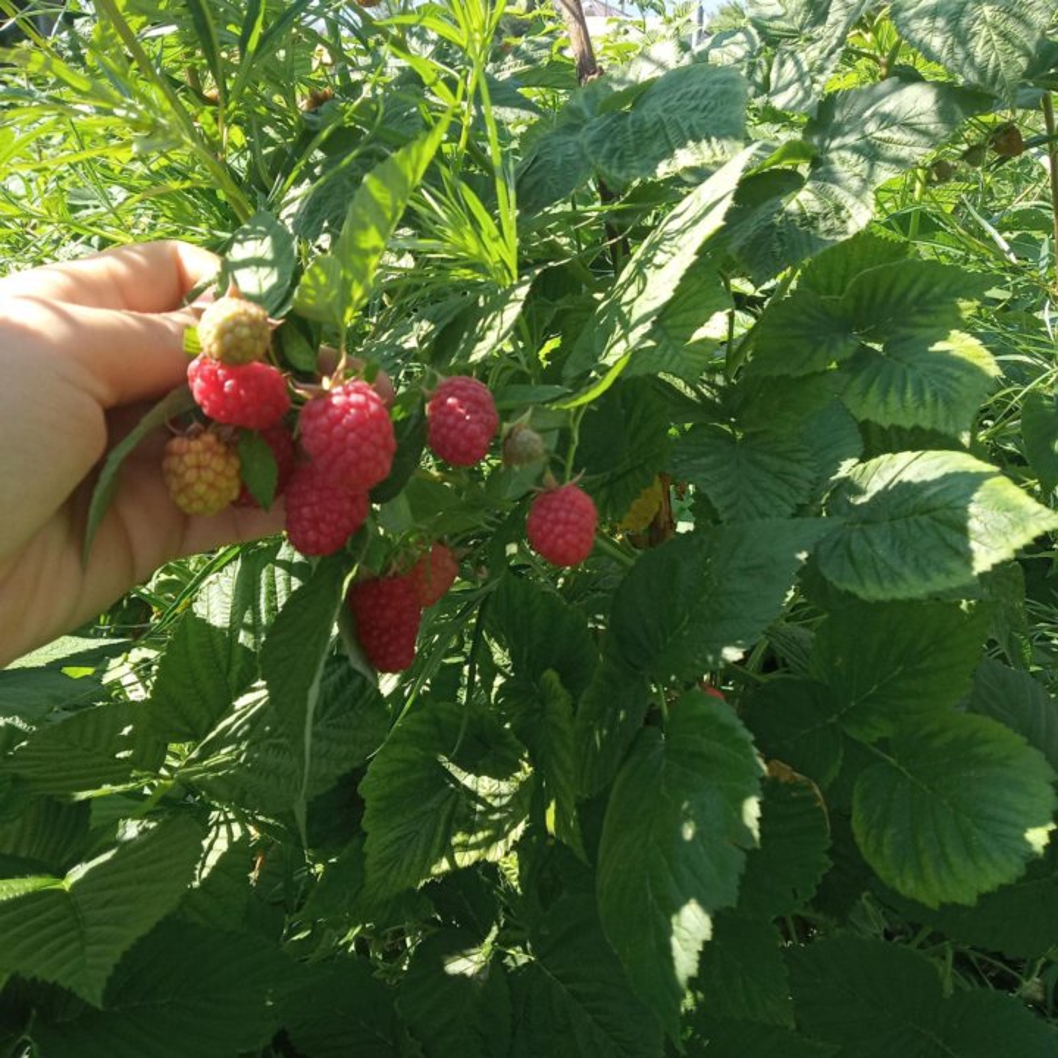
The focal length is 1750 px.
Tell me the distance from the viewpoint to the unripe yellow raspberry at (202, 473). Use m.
0.401 m.
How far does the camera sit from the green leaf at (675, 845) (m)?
0.422 m.
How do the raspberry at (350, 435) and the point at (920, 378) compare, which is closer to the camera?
The raspberry at (350, 435).
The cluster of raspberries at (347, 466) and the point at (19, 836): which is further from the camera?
The point at (19, 836).
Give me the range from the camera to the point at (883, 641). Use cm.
48.3 cm.
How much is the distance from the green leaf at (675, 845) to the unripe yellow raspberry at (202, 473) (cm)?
14.3 cm.
